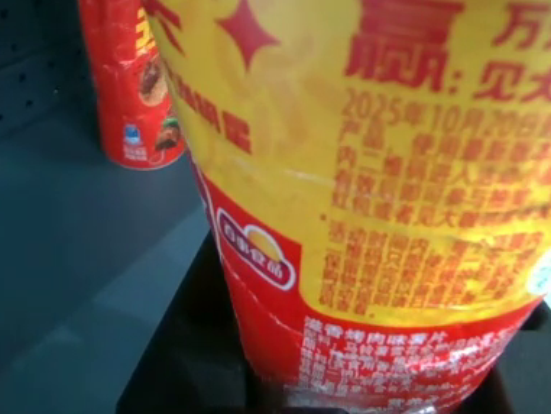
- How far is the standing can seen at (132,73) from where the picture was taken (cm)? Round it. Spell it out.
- thirty-one centimetres
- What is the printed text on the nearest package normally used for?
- Giving product and promotion information
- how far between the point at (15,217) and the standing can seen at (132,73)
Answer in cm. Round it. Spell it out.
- thirteen centimetres
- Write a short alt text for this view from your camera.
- A red and yellow package with Chinese printing fills much of a close-up view, with another red package standing behind it.
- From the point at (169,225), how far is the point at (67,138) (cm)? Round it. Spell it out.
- twelve centimetres
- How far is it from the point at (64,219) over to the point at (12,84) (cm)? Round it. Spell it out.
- eleven centimetres
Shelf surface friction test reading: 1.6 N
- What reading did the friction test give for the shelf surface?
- 1.6 N
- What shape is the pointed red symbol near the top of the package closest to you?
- It is a four-pointed star.
